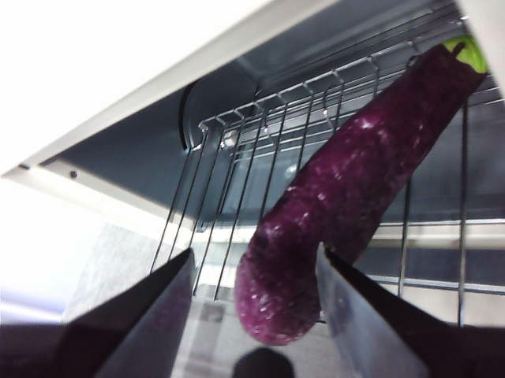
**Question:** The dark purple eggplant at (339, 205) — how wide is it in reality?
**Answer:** 1.5 in

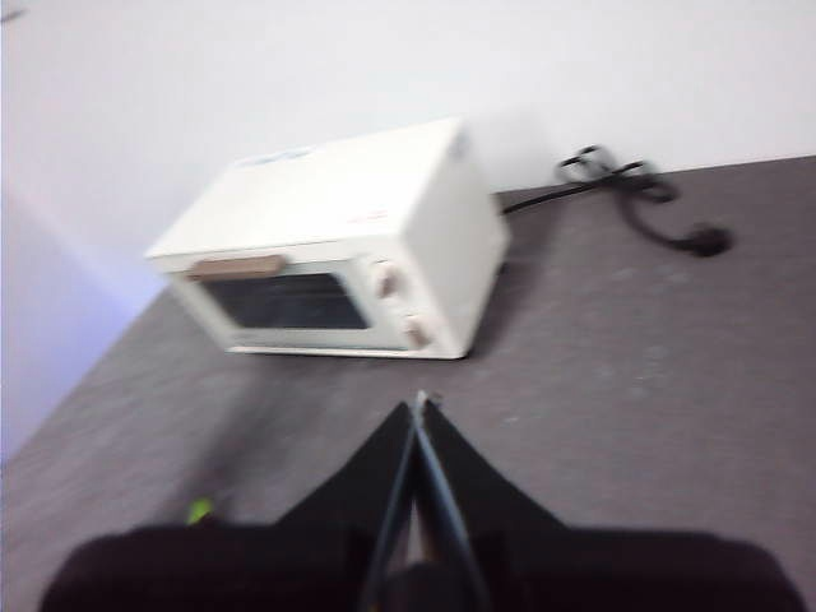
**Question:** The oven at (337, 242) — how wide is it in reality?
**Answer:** 10.1 in

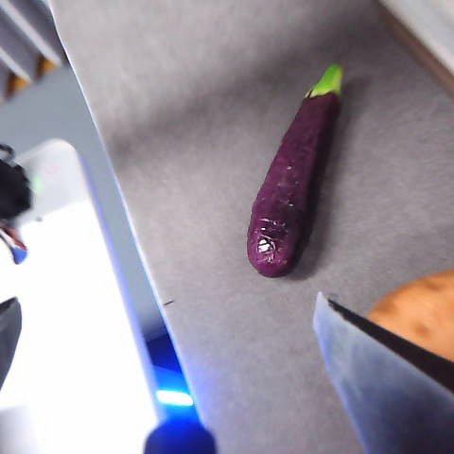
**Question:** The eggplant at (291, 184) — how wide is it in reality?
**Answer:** 1.5 in

